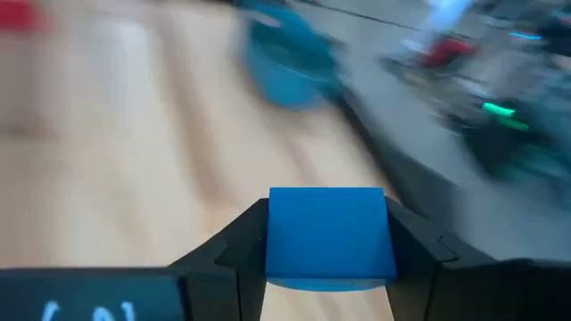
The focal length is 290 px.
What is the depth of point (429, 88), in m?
2.965
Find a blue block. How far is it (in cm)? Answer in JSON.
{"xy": [330, 245], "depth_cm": 8.4}
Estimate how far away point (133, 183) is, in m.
0.232
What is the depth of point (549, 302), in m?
0.038
